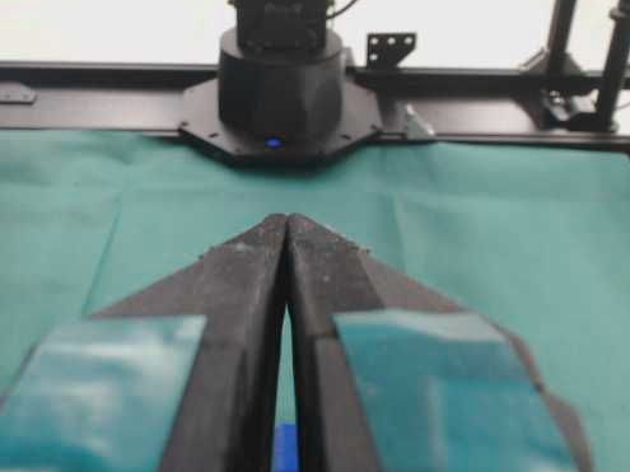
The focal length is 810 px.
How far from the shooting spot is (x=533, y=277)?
0.413 feet

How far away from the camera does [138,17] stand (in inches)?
106.93

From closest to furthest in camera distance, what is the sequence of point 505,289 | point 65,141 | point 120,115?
point 505,289 → point 65,141 → point 120,115

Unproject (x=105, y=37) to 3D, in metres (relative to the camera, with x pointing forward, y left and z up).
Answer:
(2.550, 0.673, 0.638)

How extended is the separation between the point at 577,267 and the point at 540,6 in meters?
2.486

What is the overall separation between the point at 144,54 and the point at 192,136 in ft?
6.008

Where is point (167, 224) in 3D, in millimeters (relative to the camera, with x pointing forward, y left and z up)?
(650, 119, 9)

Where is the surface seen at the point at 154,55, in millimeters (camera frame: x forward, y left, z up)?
(2455, 493, 556)

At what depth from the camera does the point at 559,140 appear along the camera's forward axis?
2.553 feet

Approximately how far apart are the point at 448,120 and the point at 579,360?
74.2cm

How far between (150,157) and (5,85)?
0.247 metres

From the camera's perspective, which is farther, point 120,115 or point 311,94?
point 120,115

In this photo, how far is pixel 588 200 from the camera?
70.9 centimetres

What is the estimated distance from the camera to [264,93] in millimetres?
718

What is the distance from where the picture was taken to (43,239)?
24.54 inches

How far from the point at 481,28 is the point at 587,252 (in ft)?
7.129

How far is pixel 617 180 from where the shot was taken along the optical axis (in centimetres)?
73.5

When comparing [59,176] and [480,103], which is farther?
[480,103]

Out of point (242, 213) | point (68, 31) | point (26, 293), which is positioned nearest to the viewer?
point (26, 293)

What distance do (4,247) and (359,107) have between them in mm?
363

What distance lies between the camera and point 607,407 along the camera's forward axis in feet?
1.550

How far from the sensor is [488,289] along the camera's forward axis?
0.141m

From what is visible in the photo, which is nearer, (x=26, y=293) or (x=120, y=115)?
(x=26, y=293)
